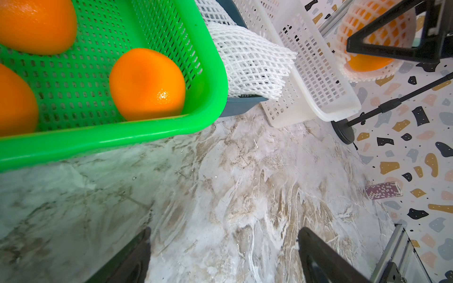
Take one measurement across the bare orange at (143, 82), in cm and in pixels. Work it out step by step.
Actual size ≈ 7.0 cm
Opposite edges: (110, 87), (184, 78)
Apparent size = √((184 − 110)² + (87 − 78)²) = 75 px
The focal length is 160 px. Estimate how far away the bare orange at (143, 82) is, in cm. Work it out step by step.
Depth = focal length × actual size / apparent size = 160 × 7.0 / 75 = 14.9 cm
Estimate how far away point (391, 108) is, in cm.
43.8
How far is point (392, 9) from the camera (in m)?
0.150
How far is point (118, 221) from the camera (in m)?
0.151
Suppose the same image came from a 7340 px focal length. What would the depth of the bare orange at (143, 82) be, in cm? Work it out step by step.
Depth = focal length × actual size / apparent size = 7340 × 7.0 / 75 = 685.1 cm
